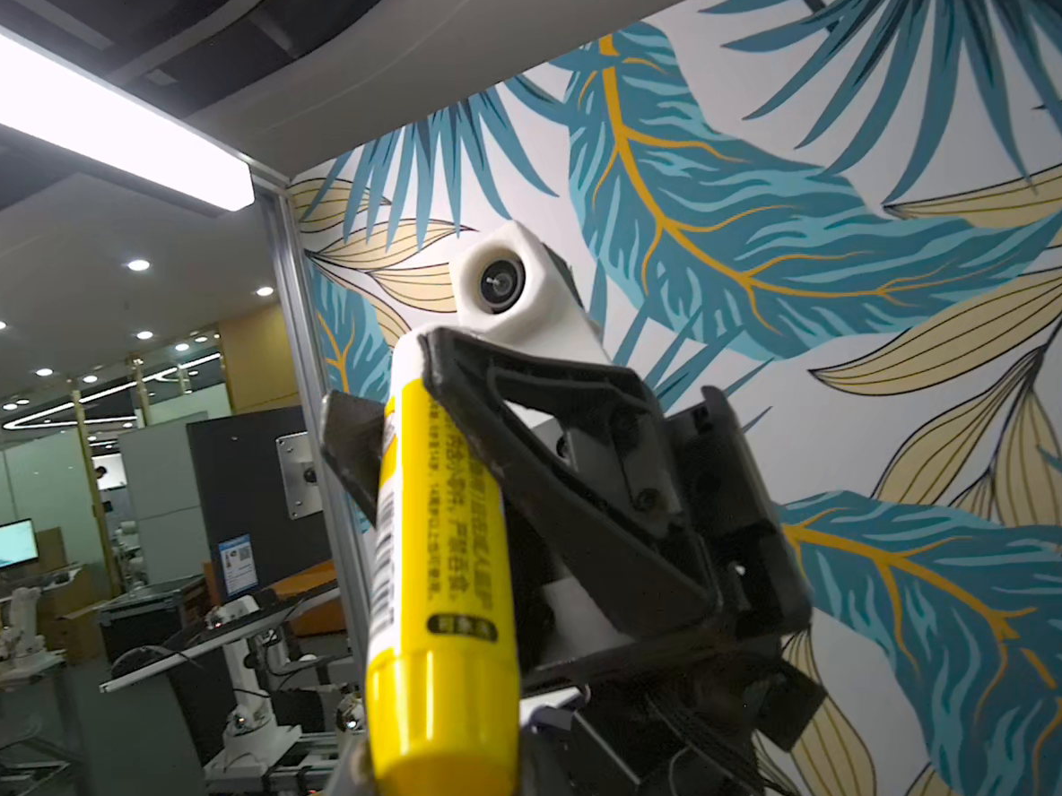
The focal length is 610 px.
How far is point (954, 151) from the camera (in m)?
0.538
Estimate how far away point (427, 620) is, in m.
0.091
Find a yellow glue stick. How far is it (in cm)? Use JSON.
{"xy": [440, 642], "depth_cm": 8.9}
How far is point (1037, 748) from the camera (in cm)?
55.3
